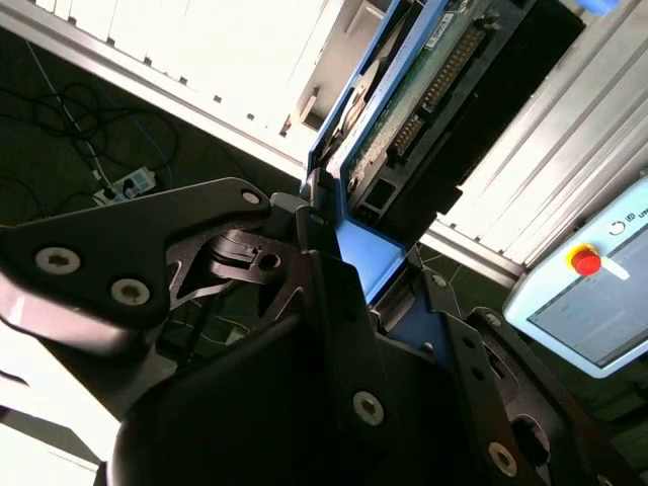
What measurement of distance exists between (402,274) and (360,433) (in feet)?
0.259

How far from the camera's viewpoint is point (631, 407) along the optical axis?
1859mm

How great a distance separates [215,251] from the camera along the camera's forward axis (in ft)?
0.345

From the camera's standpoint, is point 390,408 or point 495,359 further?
point 495,359

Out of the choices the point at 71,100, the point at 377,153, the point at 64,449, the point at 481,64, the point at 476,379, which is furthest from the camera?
the point at 71,100

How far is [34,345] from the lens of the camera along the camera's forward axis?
0.209 feet

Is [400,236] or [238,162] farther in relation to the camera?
[238,162]

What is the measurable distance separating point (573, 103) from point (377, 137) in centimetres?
40.2

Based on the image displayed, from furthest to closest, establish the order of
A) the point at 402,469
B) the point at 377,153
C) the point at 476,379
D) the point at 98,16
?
the point at 98,16, the point at 377,153, the point at 476,379, the point at 402,469

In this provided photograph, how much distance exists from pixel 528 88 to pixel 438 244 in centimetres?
42.9

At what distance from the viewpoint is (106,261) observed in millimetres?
71

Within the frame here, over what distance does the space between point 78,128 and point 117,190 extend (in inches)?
9.09

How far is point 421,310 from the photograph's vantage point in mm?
114

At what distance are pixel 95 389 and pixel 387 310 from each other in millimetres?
90

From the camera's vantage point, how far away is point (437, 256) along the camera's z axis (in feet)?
5.024

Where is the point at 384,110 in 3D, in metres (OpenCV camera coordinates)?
(0.022, -0.046, 0.142)

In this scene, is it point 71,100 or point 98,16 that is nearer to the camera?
point 98,16

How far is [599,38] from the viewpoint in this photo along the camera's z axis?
0.398m

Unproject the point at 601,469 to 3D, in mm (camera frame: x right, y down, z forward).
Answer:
(58, 48, 83)

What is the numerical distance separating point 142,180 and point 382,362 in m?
1.455

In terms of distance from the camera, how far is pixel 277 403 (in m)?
0.066

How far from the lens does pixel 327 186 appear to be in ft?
0.483

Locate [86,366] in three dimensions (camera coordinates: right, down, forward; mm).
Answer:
(-38, 20, 64)
